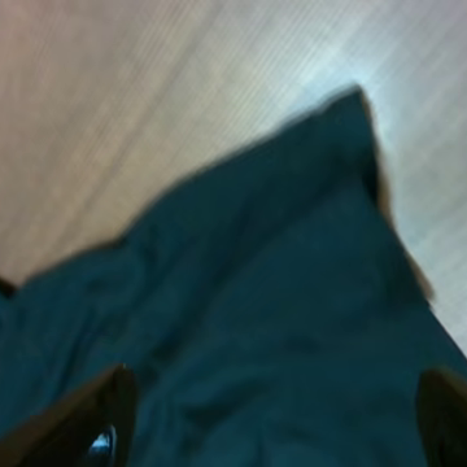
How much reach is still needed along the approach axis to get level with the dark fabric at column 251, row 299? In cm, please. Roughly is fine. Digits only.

21

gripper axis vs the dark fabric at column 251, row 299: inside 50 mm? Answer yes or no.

No.

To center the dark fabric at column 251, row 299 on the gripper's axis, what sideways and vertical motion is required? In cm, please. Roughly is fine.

left 2, then down 11

